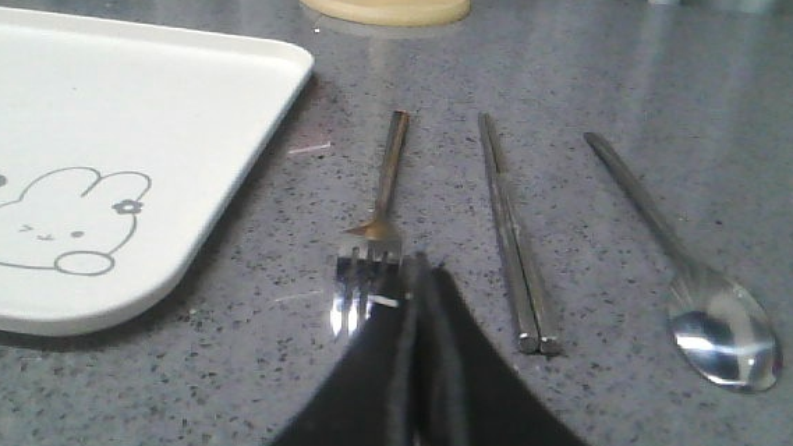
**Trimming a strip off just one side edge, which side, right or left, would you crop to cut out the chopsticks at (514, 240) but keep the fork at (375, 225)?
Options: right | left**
right

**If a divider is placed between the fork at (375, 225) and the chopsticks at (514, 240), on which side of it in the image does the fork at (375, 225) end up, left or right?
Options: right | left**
left

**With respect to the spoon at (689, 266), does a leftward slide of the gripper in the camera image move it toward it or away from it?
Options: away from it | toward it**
away from it

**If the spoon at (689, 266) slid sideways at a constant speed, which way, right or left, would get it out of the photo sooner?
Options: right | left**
right

